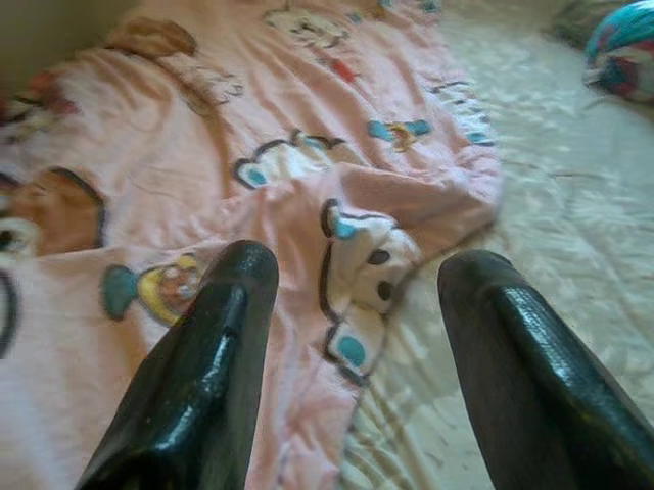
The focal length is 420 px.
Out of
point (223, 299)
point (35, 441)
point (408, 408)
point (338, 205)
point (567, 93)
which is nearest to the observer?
point (223, 299)

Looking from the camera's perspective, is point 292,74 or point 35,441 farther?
point 292,74

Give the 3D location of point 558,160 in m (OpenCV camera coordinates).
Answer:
(0.382, -0.138, 0.659)

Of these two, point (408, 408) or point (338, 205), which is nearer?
point (408, 408)

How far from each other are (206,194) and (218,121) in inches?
5.54

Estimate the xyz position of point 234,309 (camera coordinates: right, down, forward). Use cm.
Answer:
(-1.6, 1.1, 7.0)

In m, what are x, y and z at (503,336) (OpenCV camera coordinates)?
(0.030, 0.015, 0.068)

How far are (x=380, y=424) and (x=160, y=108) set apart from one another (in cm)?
48.2

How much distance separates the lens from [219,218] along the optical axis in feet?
1.325

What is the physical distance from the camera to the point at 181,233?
1.253 feet

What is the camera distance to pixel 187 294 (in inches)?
13.17

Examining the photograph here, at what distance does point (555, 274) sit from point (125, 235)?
47.9cm

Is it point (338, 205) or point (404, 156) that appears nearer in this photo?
point (338, 205)

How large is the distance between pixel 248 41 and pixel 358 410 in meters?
0.684

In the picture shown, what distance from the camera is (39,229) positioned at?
390 mm

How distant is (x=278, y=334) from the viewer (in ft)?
1.132

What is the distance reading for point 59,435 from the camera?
25.6cm

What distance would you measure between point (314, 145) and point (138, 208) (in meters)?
0.244

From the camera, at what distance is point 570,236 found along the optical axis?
0.535 m

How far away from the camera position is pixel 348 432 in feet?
1.044

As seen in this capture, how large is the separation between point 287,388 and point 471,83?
0.729 m

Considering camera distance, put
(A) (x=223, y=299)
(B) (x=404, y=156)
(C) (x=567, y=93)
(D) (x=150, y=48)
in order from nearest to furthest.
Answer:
(A) (x=223, y=299), (B) (x=404, y=156), (D) (x=150, y=48), (C) (x=567, y=93)

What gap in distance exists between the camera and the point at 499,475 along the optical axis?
75 mm
